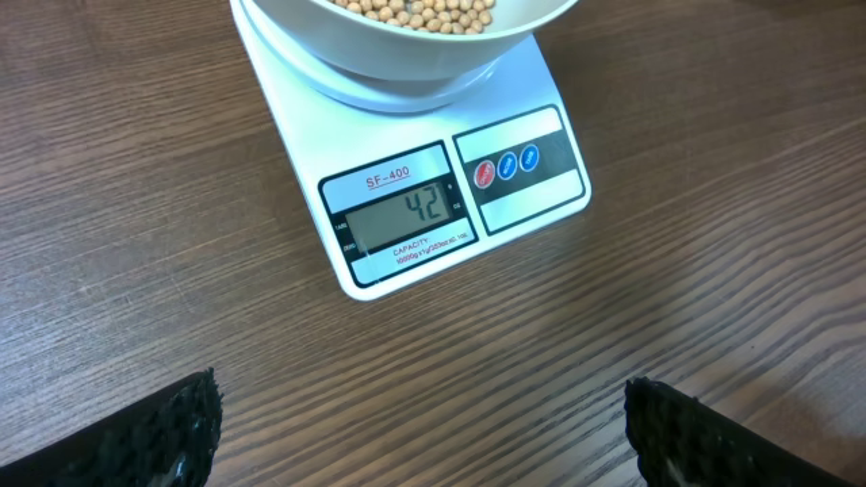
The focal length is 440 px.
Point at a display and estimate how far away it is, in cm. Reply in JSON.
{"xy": [410, 211], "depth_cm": 21.9}
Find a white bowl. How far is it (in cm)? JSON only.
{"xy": [376, 49], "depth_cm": 15.1}
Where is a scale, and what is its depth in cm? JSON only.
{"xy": [437, 163], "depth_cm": 22.4}
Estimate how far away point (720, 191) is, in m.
0.297
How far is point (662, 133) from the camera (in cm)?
29.1
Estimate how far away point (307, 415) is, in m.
0.209
